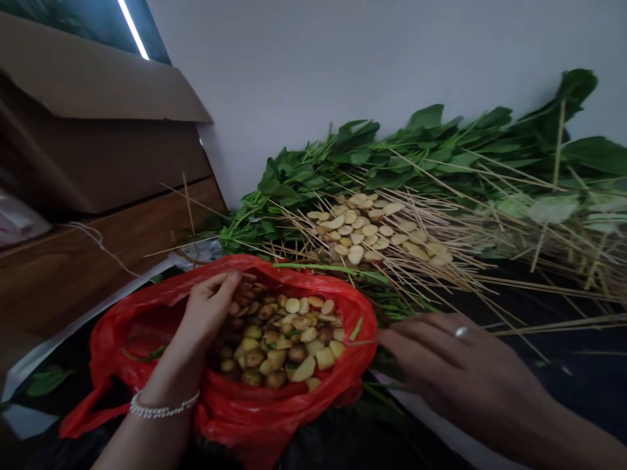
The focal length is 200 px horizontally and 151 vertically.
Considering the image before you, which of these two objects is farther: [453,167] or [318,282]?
[453,167]

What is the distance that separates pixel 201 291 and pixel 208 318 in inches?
1.79

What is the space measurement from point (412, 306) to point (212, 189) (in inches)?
26.27

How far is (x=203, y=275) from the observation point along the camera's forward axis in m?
0.34

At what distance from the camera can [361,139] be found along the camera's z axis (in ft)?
1.45

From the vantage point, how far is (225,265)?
35.8 centimetres

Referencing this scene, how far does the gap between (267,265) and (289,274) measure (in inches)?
2.31

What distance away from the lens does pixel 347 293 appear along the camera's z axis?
0.981 ft

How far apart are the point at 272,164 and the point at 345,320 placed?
0.41 metres

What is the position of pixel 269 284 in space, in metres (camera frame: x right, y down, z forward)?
(-0.090, 0.131, 0.400)

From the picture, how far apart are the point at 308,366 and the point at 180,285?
0.25 meters

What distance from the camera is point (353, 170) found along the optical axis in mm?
467

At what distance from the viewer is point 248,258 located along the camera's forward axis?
38.0 centimetres

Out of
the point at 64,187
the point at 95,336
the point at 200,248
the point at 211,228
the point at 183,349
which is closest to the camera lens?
the point at 183,349

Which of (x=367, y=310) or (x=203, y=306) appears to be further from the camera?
(x=367, y=310)

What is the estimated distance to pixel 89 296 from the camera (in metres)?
0.33

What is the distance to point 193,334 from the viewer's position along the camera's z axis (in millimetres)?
208

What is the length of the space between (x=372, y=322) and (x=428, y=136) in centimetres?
44.6

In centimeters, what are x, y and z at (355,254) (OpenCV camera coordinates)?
(7.4, 4.7, 37.7)

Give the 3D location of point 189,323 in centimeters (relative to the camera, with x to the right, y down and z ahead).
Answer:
(-14.2, 13.3, 21.5)

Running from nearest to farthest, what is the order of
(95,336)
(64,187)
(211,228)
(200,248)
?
1. (95,336)
2. (64,187)
3. (200,248)
4. (211,228)

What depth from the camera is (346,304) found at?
30.9 cm

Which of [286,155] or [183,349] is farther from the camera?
[286,155]
